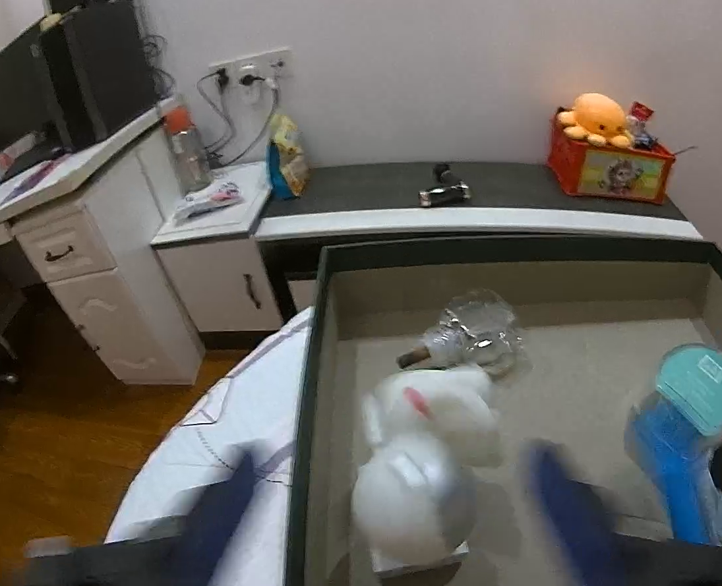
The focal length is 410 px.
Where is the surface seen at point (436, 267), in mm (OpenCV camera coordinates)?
(45, -15, 239)

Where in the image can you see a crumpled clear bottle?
(479, 326)

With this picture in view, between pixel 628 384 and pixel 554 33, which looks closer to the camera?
pixel 628 384

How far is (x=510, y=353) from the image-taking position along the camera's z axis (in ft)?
0.724

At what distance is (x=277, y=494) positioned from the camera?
0.598 feet

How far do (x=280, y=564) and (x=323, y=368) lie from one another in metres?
0.100

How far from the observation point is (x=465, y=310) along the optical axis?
22.5cm

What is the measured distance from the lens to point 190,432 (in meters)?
0.217

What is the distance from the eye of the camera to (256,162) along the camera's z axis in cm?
119.3

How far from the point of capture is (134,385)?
1175 mm

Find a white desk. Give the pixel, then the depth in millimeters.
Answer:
[67, 221], 732 millimeters

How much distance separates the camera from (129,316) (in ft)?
3.095

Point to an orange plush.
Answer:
(597, 116)

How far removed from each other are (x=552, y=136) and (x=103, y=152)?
3.852 feet

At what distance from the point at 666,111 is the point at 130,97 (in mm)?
1557

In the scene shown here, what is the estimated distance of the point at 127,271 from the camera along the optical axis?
0.877 metres

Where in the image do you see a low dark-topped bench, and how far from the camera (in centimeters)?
(469, 194), 97.5 centimeters

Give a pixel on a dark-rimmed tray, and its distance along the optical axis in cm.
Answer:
[304,405], 16.2 cm

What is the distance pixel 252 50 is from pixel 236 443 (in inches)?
43.74

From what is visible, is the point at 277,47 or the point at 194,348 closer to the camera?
the point at 277,47

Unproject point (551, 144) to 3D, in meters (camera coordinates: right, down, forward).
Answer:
(0.549, -0.454, 1.052)

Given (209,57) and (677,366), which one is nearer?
(677,366)
